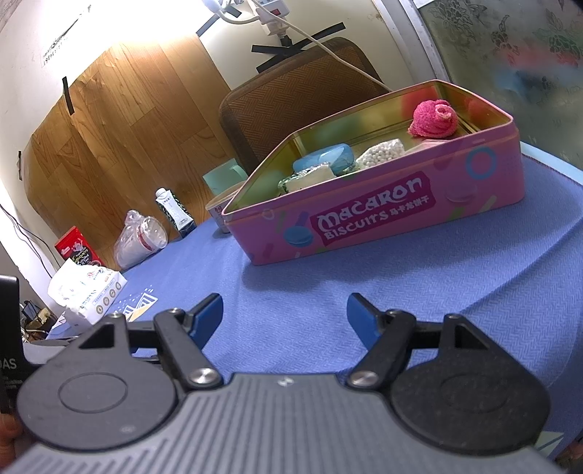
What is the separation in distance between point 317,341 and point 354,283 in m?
0.054

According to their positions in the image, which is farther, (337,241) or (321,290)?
(337,241)

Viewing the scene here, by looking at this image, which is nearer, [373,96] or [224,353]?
[224,353]

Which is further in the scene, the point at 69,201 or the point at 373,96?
the point at 69,201

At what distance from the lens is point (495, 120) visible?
181 mm

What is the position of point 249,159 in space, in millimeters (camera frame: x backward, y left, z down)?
(-599, 77, -171)

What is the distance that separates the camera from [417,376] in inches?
2.05

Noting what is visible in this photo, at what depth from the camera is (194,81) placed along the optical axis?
53.5 centimetres

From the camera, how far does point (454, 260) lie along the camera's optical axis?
0.166 metres

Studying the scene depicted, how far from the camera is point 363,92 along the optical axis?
0.526 metres

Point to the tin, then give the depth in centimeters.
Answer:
[383, 219], 21.7 centimeters

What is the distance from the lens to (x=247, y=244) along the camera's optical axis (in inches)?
11.22

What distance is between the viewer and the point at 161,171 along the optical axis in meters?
0.636

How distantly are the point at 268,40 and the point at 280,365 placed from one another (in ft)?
2.030

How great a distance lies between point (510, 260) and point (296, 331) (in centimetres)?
16.5

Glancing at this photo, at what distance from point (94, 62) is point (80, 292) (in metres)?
0.583

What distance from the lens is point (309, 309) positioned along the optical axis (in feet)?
0.679

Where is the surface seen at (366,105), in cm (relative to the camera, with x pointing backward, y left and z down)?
(-43.0, -14.8, -23.0)
